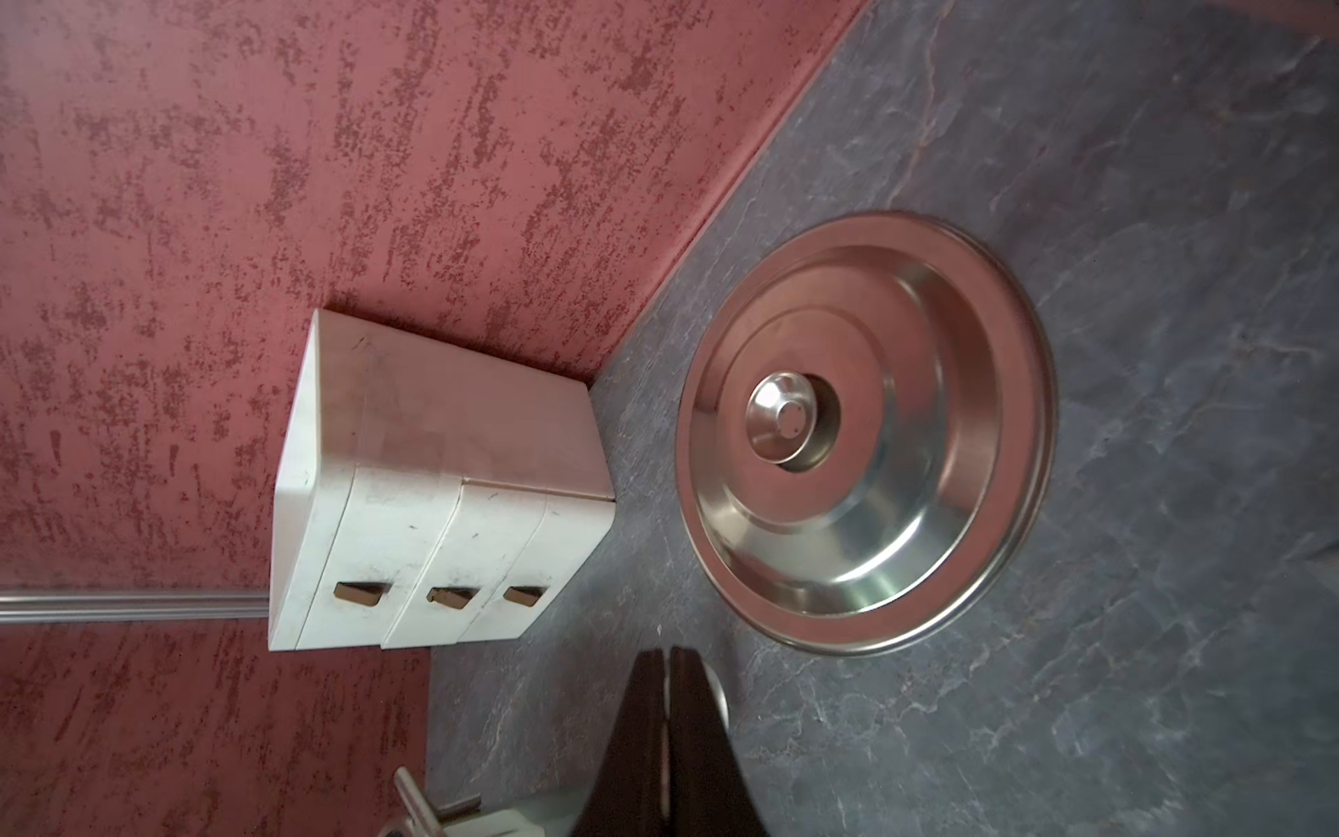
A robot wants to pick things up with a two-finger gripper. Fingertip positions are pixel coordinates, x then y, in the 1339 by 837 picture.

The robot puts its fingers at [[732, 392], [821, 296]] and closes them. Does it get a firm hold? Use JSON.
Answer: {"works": false, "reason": "misses"}

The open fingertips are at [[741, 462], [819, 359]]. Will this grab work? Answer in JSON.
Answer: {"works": true}

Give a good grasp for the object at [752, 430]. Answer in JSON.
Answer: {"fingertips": [[762, 478], [807, 361]]}

